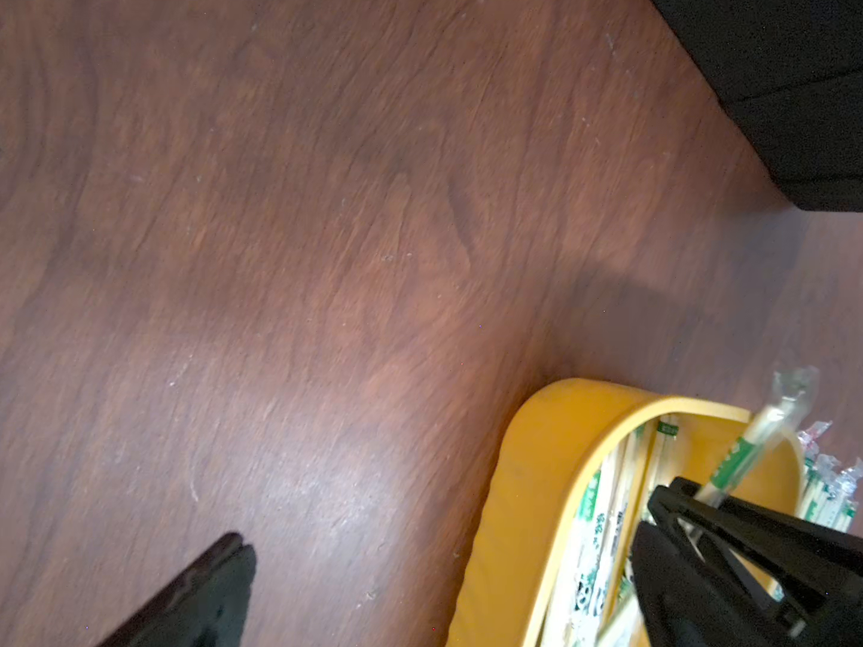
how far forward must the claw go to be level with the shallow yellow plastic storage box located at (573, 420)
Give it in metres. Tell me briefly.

It's 0.070 metres.

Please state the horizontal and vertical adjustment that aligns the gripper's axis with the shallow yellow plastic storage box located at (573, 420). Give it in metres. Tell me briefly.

It's 0.053 metres to the right and 0.030 metres down.

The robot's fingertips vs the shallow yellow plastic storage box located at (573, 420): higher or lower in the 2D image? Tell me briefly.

In the 2D image, the robot's fingertips appear lower than the shallow yellow plastic storage box located at (573, 420).

